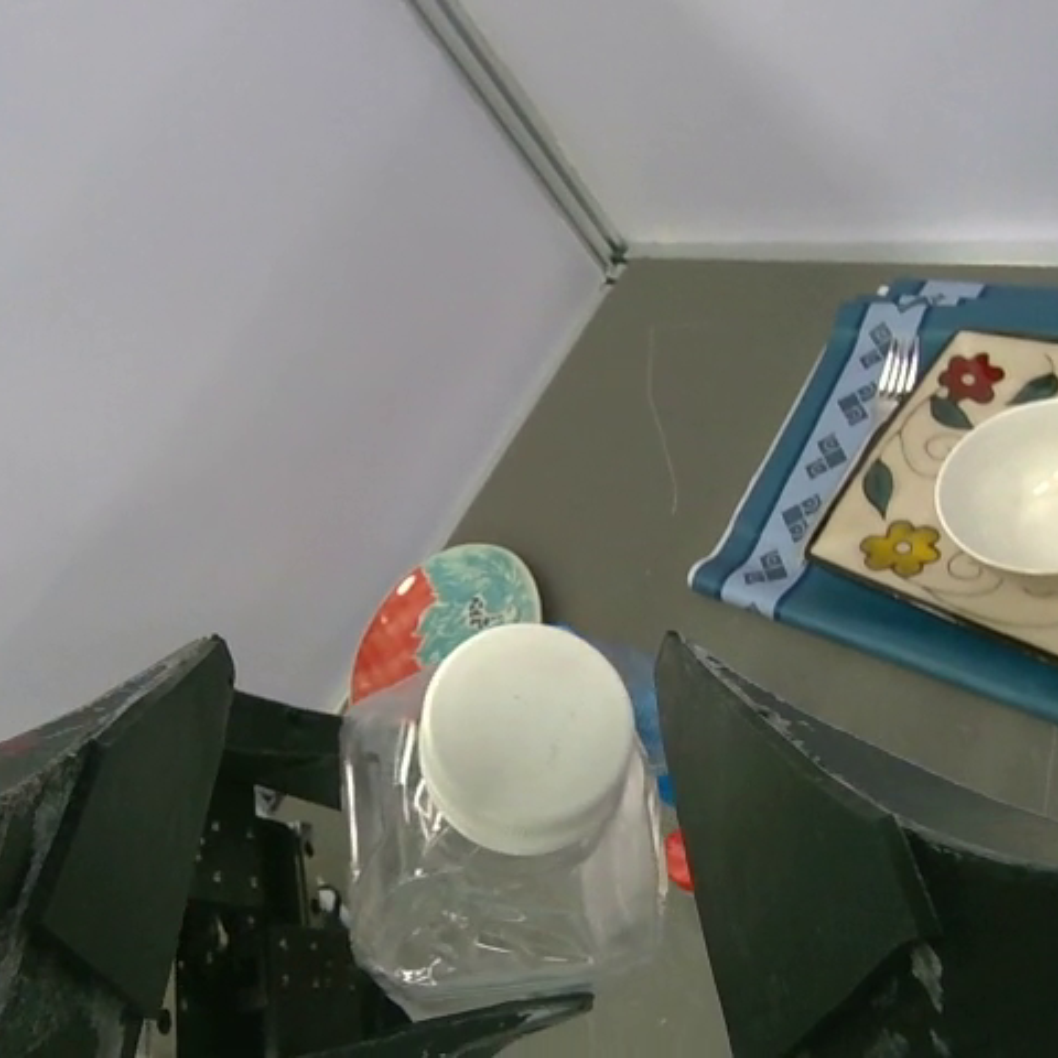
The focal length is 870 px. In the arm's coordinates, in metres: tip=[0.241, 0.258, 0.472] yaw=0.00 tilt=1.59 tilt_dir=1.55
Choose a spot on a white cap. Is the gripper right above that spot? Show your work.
White cap: pixel (530, 735)
Spot straight below the gripper: (519, 711)
Error right in the picture ≈ 0.000 m
Error up in the picture ≈ -0.004 m
Picture right, in the arm's axes = (cos(yaw), sin(yaw)) = (cos(0.00), sin(0.00)) = (1.000, 0.000)
Picture up, in the arm's axes = (-sin(yaw), cos(yaw)) = (0.000, 1.000)
Move = error right × picture right + error up × picture up = 0.000 × (1.000, 0.000) + (-0.004) × (0.000, 1.000) = (0.000, -0.004) m
Goal = tip + move = (0.241, 0.258) + (0.000, -0.004) = (0.241, 0.254) m
Distance to move = √(0.000² + (-0.004)²) = 0.004 m
Lined up (within 0.02 m)? 0.004 < 0.02, so yes
